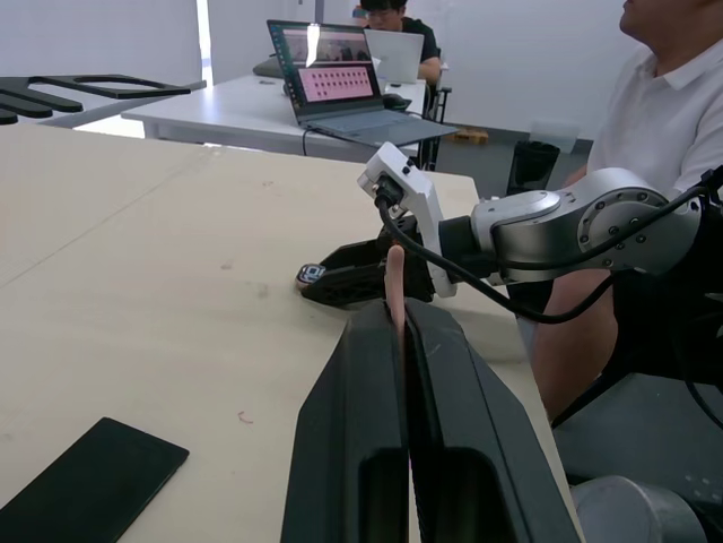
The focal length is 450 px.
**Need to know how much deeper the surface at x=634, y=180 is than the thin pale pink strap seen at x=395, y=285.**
The surface at x=634, y=180 sits 183 mm further back.

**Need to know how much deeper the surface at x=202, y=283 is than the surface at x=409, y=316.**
The surface at x=202, y=283 sits 266 mm further back.

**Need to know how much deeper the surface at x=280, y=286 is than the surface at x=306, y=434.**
The surface at x=280, y=286 sits 291 mm further back.

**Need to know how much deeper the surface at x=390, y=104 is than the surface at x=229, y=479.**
The surface at x=390, y=104 sits 1075 mm further back.

